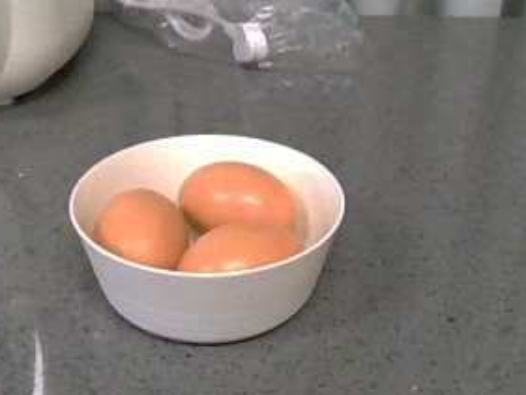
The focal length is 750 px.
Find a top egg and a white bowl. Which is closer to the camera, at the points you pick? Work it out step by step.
Top egg: pixel (223, 193), depth ≈ 34.8 cm
White bowl: pixel (203, 307), depth ≈ 29.3 cm
Depths: 29.3 < 34.8
Closer to the camera: white bowl
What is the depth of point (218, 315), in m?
0.30
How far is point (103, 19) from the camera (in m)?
0.72
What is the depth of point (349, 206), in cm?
41.5
